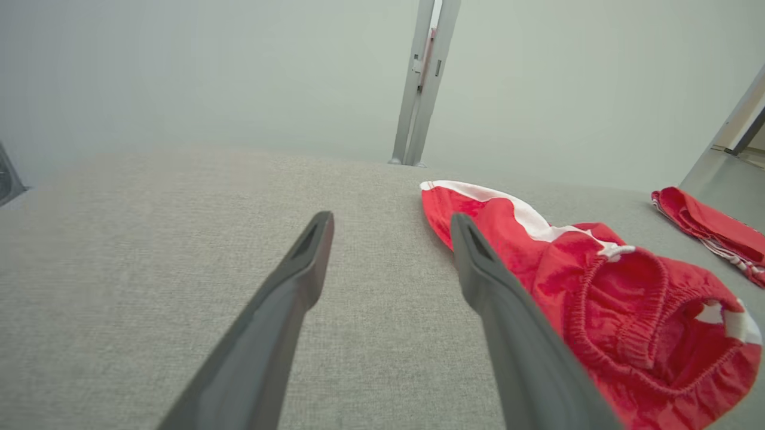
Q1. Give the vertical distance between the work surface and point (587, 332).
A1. 3.2 cm

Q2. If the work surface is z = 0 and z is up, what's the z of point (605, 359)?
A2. 3.0 cm

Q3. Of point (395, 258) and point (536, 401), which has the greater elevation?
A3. point (536, 401)

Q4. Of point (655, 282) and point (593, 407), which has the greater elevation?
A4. point (593, 407)

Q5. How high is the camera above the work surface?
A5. 19.9 cm

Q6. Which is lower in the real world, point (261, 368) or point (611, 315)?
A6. point (611, 315)

